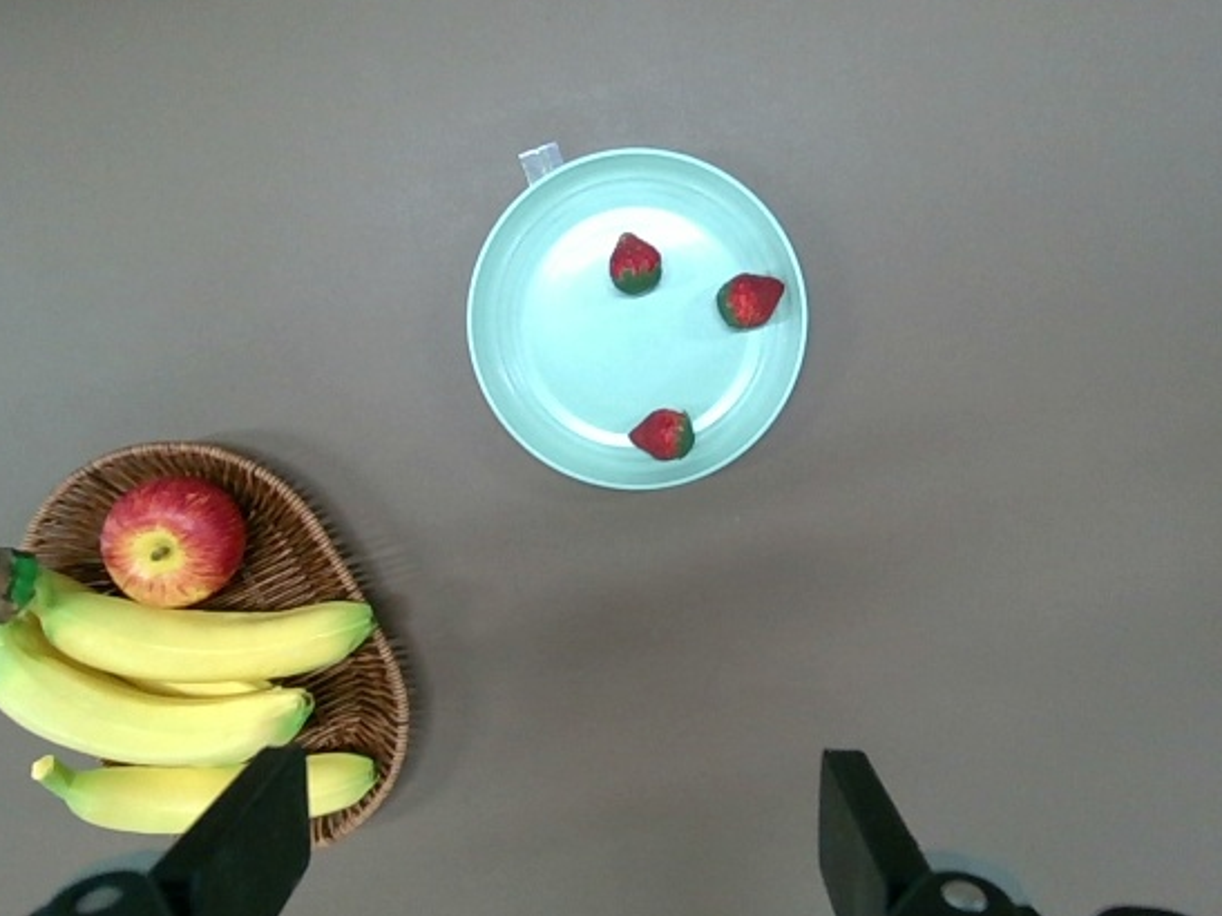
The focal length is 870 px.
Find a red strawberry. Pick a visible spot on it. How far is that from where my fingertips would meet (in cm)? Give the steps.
Where the fingertips would meet: at (566, 768), depth ≈ 16.4 cm
Red strawberry: at (666, 432), depth ≈ 51.2 cm
Forward = object depth − fingertip depth = 51.2 − 16.4 = 34.8 cm
Right of the fingertips ≈ 3.7 cm
Down from the fingertips ≈ -6.7 cm
Distance = √(forward² + right² + down²) = √(34.8² + 3.7² + (-6.7)²) = 35.6 cm
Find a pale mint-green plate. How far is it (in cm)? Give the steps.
Location: (577, 358)
Edge pixels: (468, 319), (807, 319)
Apparent size = 807 − 468 = 339 px
Actual size ≈ 19.8 cm
Depth = focal length × actual size ÷ apparent size = 870 × 19.8 ÷ 339 = 50.8 cm
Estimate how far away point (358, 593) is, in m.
0.53
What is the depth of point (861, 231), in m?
0.52
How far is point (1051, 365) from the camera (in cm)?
52.9
